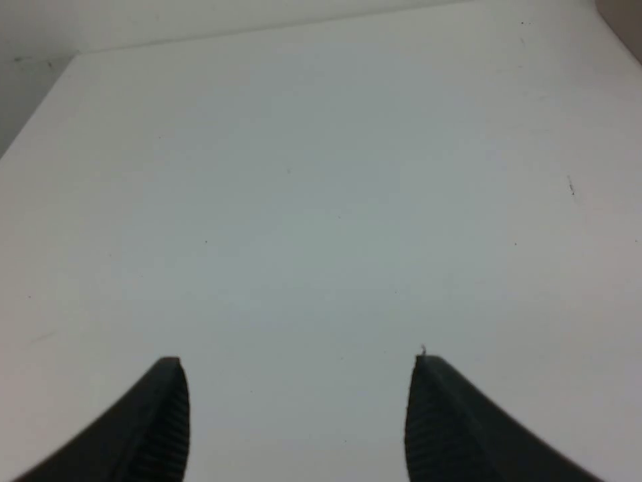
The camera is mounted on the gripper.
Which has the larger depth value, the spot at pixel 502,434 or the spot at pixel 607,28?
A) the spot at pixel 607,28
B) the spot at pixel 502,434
A
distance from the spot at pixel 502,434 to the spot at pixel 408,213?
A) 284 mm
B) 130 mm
A
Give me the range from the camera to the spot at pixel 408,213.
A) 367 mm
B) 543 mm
A
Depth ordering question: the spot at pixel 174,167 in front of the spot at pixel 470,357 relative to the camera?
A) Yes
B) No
B
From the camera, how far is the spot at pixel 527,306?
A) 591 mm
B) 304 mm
B
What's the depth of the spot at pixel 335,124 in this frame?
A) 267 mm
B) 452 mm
B
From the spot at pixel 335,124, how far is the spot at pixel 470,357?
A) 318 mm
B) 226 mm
B
